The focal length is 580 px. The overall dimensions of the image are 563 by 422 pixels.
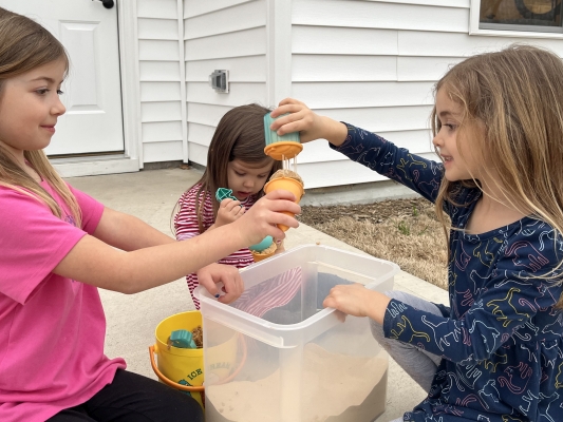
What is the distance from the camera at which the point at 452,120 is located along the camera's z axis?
55.4 inches

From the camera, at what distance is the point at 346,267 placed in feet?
6.16

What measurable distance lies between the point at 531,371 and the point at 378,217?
262 centimetres

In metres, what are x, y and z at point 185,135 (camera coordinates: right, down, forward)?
(-0.88, -0.69, 5.29)

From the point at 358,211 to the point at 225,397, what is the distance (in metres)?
2.70

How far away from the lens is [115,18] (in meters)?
4.78

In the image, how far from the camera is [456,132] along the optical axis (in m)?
1.38

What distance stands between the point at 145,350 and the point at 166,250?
885 mm

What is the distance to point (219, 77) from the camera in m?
4.48

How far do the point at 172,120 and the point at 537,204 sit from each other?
169 inches

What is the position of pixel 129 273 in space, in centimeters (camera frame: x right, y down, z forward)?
(-33, 14, 125)

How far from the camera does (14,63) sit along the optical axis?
1.24 m

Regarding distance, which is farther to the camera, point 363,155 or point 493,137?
point 363,155

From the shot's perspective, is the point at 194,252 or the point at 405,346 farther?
the point at 405,346

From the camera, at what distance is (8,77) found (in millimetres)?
1253

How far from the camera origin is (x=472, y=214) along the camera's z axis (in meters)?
1.52

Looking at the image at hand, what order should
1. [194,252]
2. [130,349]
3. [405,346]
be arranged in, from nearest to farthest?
[194,252] < [405,346] < [130,349]

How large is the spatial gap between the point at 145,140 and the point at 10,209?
4.05 m

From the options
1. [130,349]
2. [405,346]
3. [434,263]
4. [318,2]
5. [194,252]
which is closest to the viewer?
[194,252]

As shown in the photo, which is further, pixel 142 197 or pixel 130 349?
pixel 142 197

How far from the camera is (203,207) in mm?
2160

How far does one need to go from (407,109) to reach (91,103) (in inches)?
101

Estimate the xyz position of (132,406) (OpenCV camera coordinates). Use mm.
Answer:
(-378, 497, 1460)
